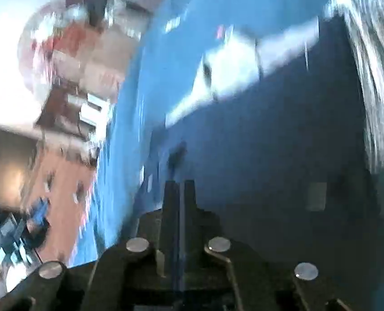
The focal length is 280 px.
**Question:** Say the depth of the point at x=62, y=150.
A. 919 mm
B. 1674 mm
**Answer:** B

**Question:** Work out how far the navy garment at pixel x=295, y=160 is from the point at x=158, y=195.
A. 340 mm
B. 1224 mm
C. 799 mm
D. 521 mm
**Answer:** A

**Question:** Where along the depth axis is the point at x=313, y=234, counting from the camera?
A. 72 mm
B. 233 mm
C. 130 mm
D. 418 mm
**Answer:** B

